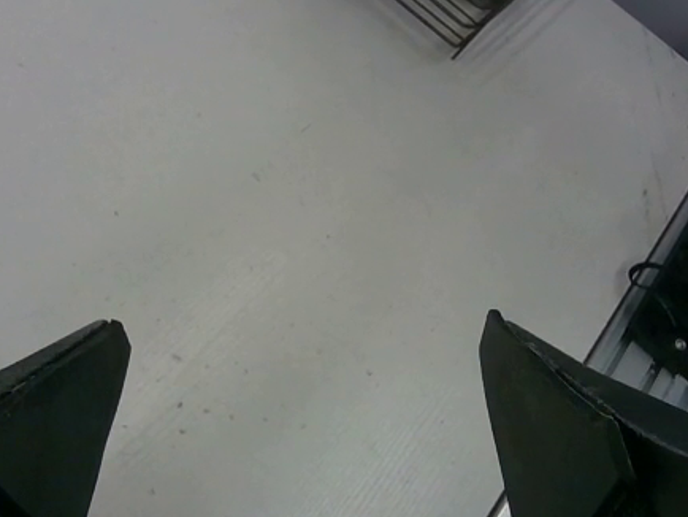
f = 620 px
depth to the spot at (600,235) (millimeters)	524
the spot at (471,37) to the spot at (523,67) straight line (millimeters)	78
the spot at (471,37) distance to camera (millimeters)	533
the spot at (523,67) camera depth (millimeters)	582
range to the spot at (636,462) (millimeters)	83
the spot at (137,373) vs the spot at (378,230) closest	spot at (137,373)
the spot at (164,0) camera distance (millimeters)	492
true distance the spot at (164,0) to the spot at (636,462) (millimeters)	506
